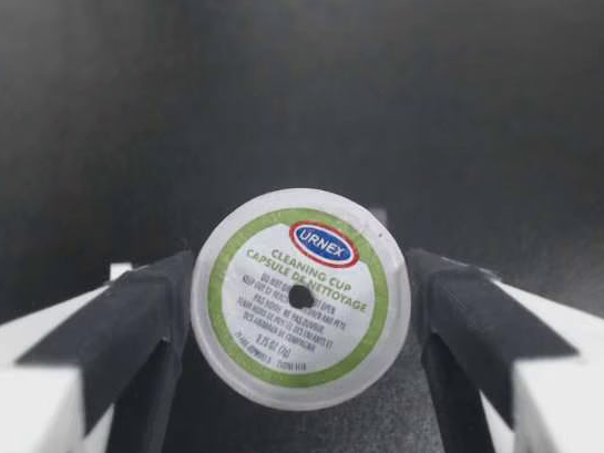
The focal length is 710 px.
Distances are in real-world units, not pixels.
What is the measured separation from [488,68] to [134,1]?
0.579ft

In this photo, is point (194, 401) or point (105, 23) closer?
point (194, 401)

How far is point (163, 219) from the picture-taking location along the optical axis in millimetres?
304

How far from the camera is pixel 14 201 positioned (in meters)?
0.30

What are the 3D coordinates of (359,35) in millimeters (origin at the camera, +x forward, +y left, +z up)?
(349, -28, 94)

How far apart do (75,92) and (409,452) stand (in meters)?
0.22

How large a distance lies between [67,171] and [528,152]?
208 millimetres

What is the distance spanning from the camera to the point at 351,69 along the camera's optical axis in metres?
0.34

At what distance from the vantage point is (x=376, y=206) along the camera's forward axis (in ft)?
1.02

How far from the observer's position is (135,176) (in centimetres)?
31.2

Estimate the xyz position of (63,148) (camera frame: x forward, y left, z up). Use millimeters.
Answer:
(315, 106, 34)

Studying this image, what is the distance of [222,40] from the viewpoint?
34.3 centimetres

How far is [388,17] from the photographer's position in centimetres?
35.5

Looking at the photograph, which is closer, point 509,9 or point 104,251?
point 104,251

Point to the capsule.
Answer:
(302, 300)

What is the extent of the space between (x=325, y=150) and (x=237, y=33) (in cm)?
7.6

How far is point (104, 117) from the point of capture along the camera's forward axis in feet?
1.06
